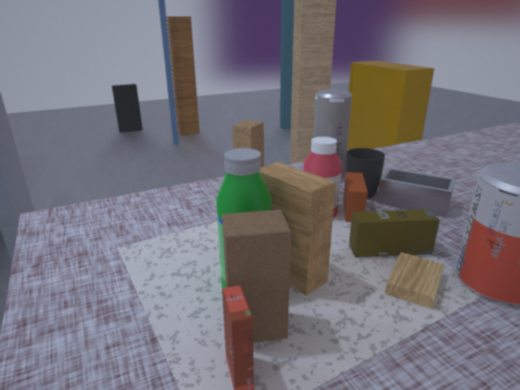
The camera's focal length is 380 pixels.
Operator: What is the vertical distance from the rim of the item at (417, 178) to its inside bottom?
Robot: approx. 1.3 in
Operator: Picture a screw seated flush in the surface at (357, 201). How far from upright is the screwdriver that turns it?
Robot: approx. 90 deg
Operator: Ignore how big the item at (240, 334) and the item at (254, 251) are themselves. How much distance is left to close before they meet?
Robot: approx. 0.4 in
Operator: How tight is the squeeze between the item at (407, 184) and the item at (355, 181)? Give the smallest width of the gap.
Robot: approx. 0.9 in
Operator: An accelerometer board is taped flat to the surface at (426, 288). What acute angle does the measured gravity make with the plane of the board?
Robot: approx. 90 deg
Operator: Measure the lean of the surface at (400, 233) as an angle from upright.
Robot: approx. 0 deg
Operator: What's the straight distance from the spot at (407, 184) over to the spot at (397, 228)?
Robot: approx. 4.9 in
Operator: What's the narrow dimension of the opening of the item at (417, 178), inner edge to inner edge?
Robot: approx. 1.5 in
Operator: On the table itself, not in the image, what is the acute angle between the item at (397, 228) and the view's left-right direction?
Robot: approx. 4 deg
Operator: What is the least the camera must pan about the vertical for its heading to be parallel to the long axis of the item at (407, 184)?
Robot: approx. 60 deg
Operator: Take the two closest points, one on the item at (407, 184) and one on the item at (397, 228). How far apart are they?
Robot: approx. 3.1 in
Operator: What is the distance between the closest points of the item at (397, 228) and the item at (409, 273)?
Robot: approx. 0.5 in
